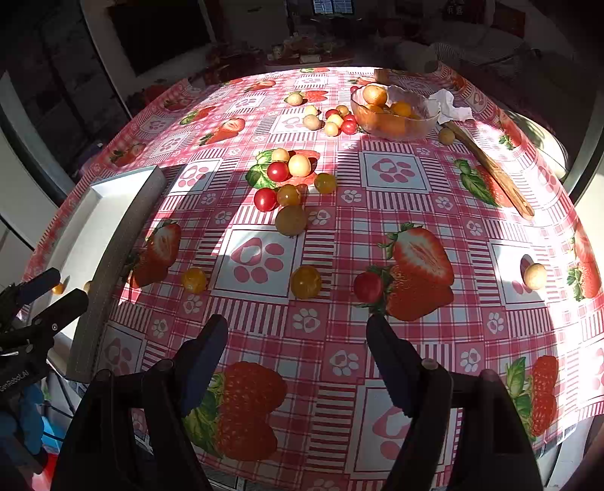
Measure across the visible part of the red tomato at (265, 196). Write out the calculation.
Actual size ≈ 2.2 cm
Opposite edges: (265, 187), (265, 211)
Size in pixels = 211 − 187 = 24 px
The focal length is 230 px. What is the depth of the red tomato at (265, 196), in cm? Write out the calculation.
Distance from the camera = focal length × actual size / size in pixels = 230 × 2.2 / 24 = 21.1 cm
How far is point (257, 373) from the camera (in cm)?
14.3
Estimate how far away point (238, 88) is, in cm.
46.7
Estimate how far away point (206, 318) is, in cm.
16.9
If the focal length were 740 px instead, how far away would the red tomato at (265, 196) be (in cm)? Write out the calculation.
Distance from the camera = focal length × actual size / size in pixels = 740 × 2.2 / 24 = 67.8 cm
